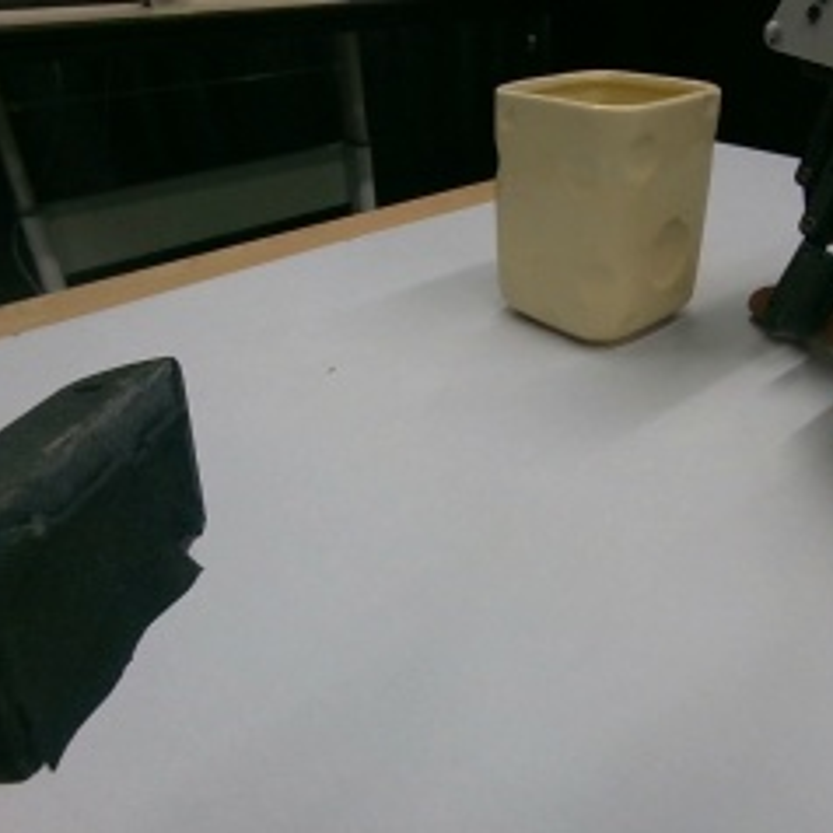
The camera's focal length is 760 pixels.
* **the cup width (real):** 96mm
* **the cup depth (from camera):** 306mm
